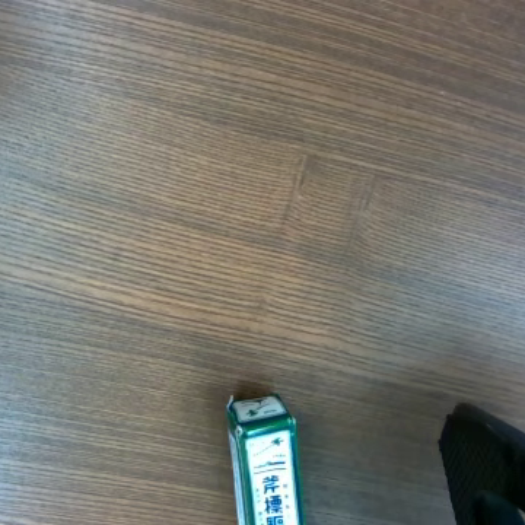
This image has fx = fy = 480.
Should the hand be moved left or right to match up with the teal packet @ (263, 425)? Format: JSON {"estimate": "right"}
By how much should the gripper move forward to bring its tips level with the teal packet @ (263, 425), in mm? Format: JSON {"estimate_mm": 96}
